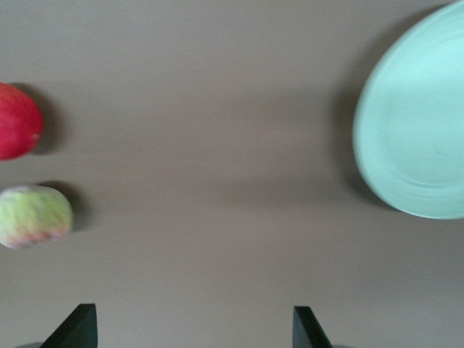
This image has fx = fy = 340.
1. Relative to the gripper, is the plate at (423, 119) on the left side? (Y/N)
N.
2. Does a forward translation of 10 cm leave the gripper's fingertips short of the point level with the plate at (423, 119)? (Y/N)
Y.
